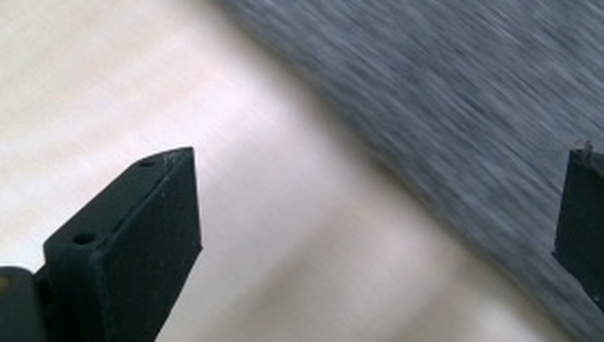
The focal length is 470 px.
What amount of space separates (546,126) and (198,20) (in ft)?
0.384

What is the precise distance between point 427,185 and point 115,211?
0.087m

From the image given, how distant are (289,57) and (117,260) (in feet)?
0.322

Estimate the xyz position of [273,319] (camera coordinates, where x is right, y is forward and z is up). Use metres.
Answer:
(-0.007, 0.128, -0.039)

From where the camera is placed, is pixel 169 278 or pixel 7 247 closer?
pixel 169 278

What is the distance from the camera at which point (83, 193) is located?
14.4cm

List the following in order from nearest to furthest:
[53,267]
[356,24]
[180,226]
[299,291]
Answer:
1. [53,267]
2. [180,226]
3. [299,291]
4. [356,24]

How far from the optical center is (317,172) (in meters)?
0.140

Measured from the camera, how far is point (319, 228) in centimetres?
13.4

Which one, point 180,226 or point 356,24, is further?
point 356,24

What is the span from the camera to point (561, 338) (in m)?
0.119

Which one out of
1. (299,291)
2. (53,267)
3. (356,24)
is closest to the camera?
(53,267)

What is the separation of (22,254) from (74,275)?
0.088 metres

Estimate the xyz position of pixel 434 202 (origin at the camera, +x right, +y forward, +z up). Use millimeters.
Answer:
(38, 132, -9)

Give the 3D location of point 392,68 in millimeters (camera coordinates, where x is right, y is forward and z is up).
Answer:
(29, 145, 32)

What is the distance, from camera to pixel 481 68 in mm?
141

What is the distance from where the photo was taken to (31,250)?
139mm

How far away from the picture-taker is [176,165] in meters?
0.087

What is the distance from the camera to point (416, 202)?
134mm

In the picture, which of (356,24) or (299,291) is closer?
(299,291)

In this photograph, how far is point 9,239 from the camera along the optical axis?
0.462ft

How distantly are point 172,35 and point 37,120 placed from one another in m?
0.049

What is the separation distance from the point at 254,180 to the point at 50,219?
6.0cm
